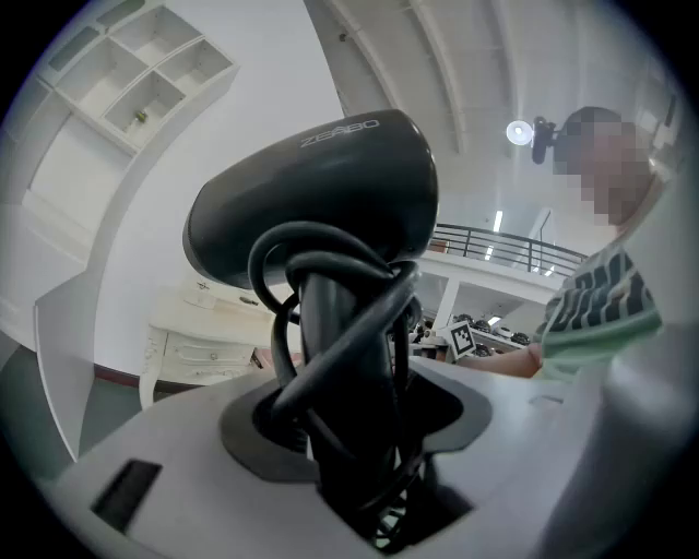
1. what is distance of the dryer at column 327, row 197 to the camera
It's about 8.1 cm away.
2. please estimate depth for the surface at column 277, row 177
The camera is 7.9 cm from the surface at column 277, row 177.
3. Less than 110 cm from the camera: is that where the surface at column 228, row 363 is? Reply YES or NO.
YES.
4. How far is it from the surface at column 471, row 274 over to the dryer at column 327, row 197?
That's roughly 342.1 cm.
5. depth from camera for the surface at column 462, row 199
Its depth is about 424.1 cm.
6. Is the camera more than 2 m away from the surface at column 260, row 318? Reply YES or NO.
NO.
